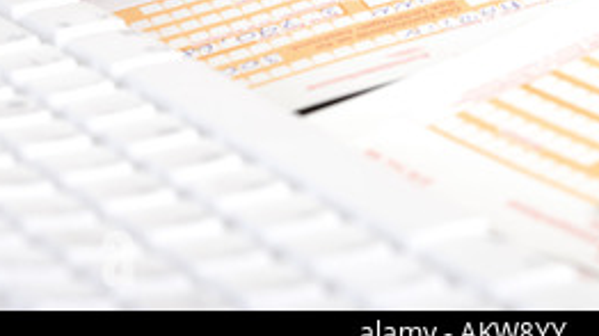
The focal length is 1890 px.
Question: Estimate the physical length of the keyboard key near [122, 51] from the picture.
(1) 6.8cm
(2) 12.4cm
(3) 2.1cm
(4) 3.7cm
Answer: (3)

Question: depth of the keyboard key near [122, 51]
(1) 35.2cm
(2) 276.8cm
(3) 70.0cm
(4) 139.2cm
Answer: (1)

